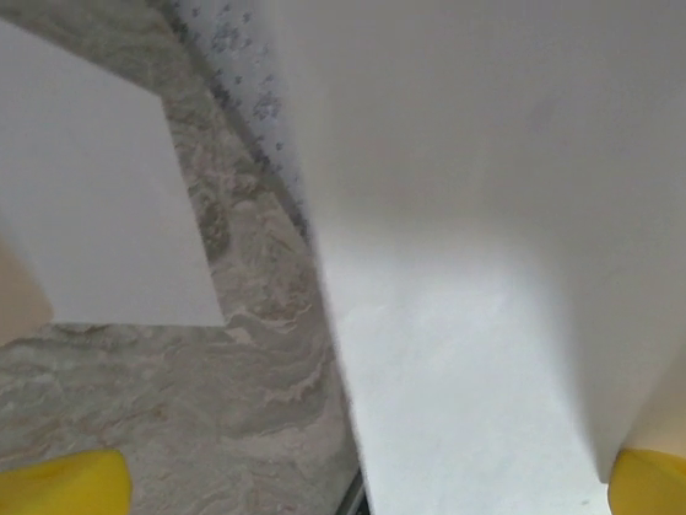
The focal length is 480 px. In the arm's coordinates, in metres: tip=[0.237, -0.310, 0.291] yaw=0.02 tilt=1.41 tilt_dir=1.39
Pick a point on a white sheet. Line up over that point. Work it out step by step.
White sheet: at (70, 166)
Going straight down, the gripper lands: below the image
Gap right in the image: about -0.088 m
Gap up in the image: about 0.339 m
Image right, in the arm's axes = (cos(yaw), sin(yaw)) = (cos(0.02), sin(0.02)) = (1.000, 0.020)
Image up, in the arm's axes = (-sin(yaw), cos(yaw)) = (-0.020, 1.000)
Move = gap right * image right + gap up * image up = -0.088 * (1.000, 0.020) + 0.339 * (-0.020, 1.000) = (-0.095, 0.337) m
Target = tip + move = (0.237, -0.310) + (-0.095, 0.337) = (0.142, 0.027) m
Distance to move = sqrt((-0.095)^2 + 0.337^2) = 0.350 m
Already lined up (within 0.02 m)? 0.350 >= 0.02, so no
